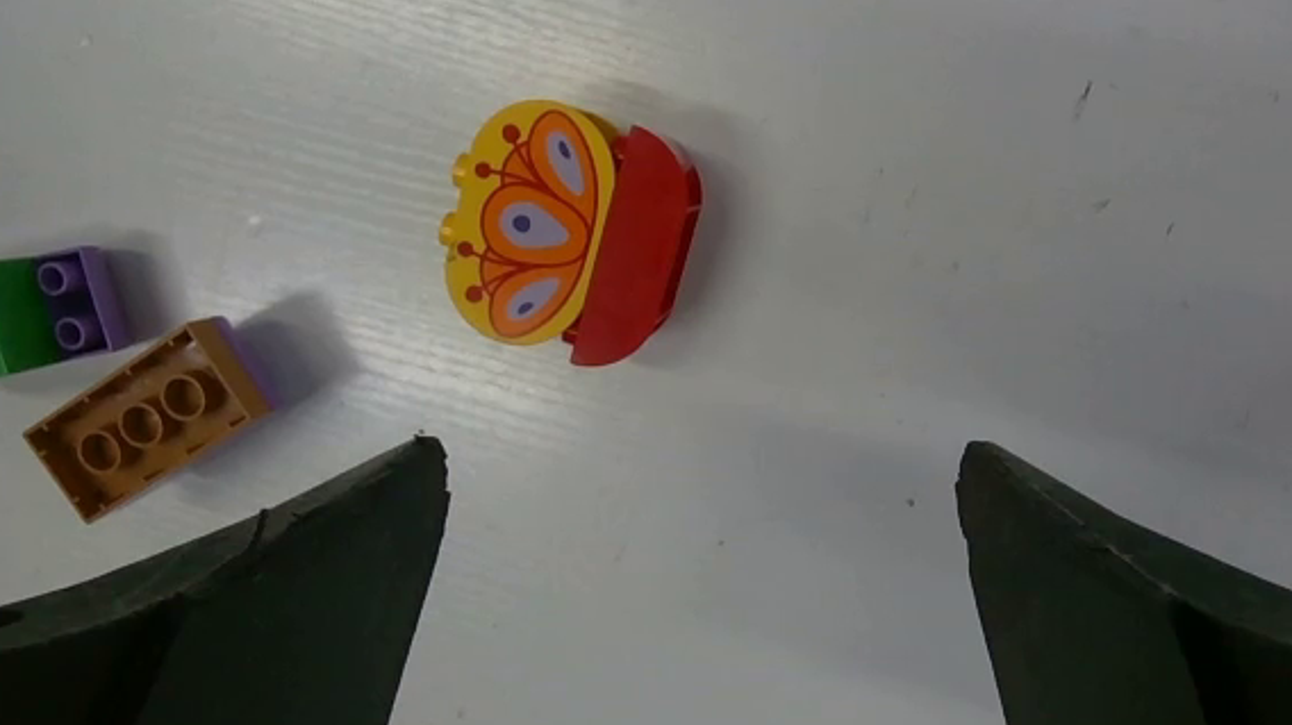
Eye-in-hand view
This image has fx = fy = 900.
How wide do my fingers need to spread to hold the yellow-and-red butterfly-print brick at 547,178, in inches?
Roughly 2.3 inches.
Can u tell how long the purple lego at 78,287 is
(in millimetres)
Roughly 28 millimetres.
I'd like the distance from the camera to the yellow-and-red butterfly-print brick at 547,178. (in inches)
Roughly 8.9 inches.
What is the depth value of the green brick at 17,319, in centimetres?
Roughly 24.7 centimetres.
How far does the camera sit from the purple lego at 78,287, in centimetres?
Roughly 25.6 centimetres.
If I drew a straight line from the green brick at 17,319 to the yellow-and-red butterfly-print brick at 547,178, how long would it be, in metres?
Roughly 0.158 metres.
